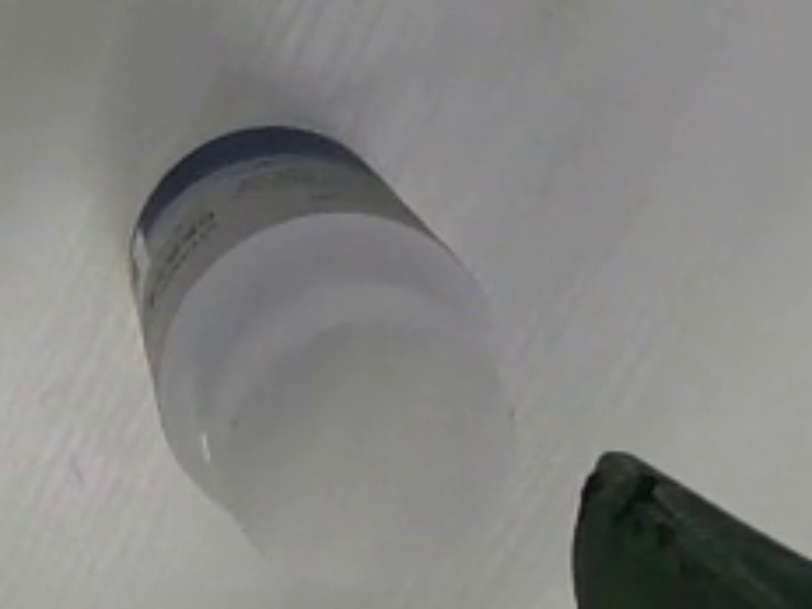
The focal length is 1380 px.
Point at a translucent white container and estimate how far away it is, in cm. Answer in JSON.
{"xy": [323, 351], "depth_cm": 17.3}
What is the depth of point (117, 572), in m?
0.276
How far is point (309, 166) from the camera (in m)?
0.220
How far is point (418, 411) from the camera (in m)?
0.176
